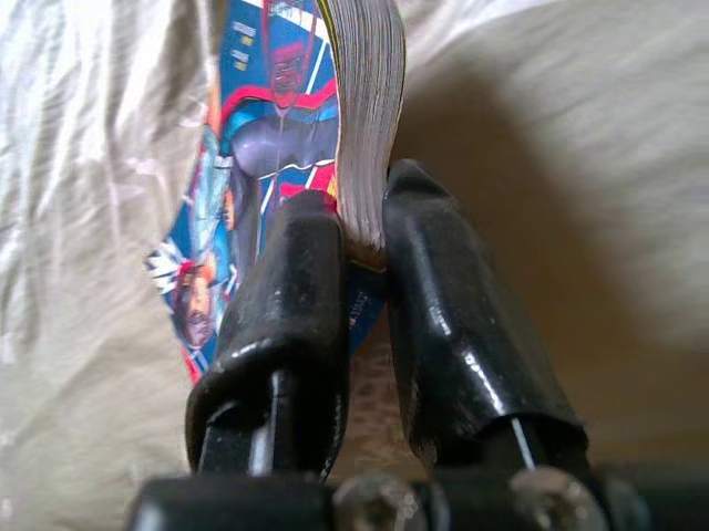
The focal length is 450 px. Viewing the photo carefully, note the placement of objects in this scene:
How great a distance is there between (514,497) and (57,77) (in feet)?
1.567

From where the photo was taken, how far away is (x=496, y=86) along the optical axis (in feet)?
0.457

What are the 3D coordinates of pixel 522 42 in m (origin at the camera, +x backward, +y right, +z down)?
(-0.134, 0.053, -0.067)

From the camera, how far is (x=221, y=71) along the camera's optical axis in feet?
0.667

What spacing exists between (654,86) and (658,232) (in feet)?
0.124

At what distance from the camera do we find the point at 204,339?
0.706 ft

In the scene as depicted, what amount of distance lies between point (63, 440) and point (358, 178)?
1.224 ft

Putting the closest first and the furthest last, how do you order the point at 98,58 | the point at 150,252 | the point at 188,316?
the point at 188,316 < the point at 150,252 < the point at 98,58

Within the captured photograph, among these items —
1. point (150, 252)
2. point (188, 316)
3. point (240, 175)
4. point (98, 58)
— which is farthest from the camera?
point (98, 58)

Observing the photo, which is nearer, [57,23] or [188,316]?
[188,316]

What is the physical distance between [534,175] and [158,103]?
0.246 metres

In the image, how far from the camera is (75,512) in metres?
0.323

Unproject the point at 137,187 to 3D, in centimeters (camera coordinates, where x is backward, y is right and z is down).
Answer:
(-29.5, -14.2, -4.9)

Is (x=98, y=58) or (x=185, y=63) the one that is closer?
(x=185, y=63)

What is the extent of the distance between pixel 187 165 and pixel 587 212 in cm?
22.0

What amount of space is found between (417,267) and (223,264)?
0.152 meters

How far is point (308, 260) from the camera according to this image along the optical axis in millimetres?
64

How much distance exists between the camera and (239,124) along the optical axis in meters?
0.189

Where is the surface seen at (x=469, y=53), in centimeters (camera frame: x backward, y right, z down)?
(-14.5, 3.9, -6.9)

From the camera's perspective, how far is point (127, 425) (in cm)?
28.7

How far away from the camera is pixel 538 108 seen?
0.428 feet

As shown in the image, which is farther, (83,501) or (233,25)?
(83,501)

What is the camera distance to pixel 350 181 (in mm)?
83
